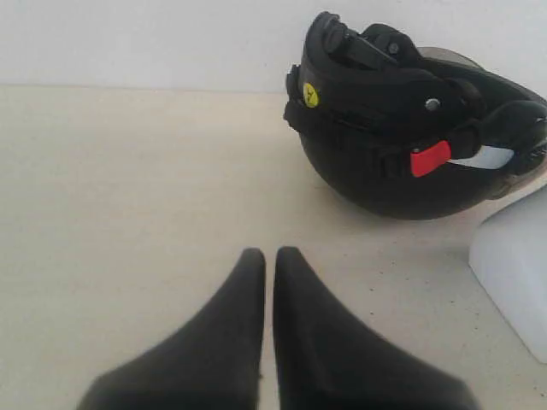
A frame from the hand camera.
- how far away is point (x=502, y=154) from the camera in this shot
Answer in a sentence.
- Point (x=502, y=154) sits 28.9 cm from the camera.
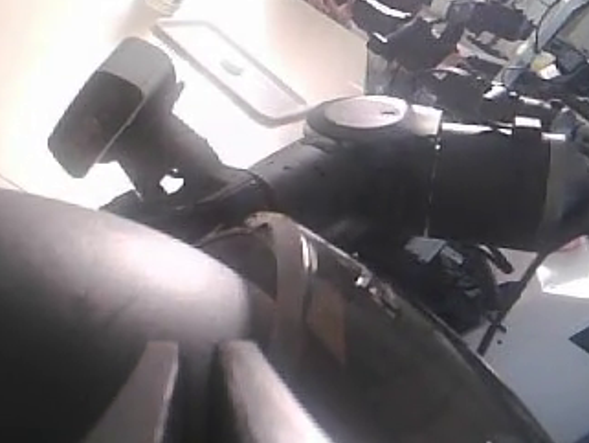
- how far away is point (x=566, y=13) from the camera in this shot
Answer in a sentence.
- Point (x=566, y=13) sits 137.8 cm from the camera.
